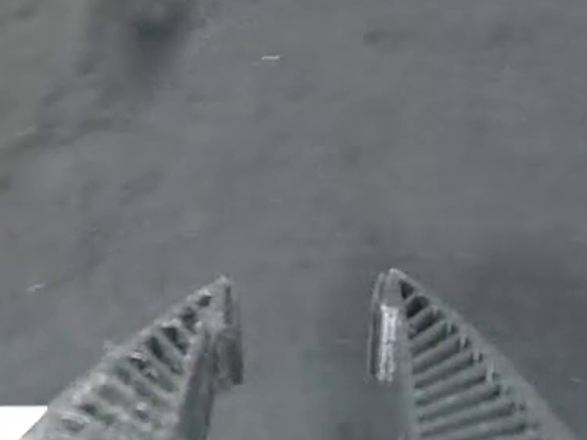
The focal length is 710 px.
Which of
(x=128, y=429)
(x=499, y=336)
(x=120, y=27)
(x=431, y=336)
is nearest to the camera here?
(x=128, y=429)

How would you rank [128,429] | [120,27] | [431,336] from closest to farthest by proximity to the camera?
[128,429] < [431,336] < [120,27]

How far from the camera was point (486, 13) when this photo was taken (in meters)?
0.167

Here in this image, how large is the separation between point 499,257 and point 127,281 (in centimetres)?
8.3

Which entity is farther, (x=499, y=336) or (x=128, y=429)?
(x=499, y=336)

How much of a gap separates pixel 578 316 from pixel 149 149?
10.2cm

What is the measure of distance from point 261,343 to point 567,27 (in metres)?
0.100

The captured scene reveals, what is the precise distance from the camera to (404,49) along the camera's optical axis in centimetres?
16.7

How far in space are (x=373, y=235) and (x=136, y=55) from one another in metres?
0.071

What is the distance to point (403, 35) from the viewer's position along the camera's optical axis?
16.8cm

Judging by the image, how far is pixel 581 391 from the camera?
15.0cm

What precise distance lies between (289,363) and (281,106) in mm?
59

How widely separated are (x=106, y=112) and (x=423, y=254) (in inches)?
3.18

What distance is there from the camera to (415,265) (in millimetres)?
157

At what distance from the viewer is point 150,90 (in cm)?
17.0

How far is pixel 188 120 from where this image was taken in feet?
0.551

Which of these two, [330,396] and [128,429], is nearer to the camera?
[128,429]

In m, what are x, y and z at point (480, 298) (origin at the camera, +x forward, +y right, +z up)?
(0.155, 0.040, -0.017)

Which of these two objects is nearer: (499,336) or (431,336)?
(431,336)

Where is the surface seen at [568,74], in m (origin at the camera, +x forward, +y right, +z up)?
(0.163, 0.063, 0.033)

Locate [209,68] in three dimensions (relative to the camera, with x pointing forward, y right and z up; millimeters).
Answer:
(170, -20, 36)

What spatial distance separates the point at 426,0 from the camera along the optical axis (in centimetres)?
16.9

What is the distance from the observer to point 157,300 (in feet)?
0.527
